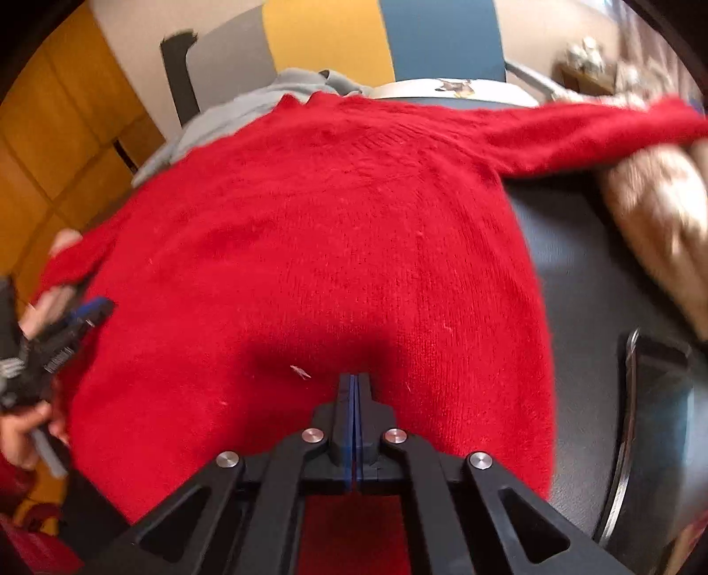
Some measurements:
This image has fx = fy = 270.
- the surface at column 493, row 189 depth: 7 in
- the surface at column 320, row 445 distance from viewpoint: 3 in
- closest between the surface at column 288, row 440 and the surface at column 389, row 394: the surface at column 288, row 440
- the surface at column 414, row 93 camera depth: 19 in
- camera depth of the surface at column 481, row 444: 4 in
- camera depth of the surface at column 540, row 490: 3 in
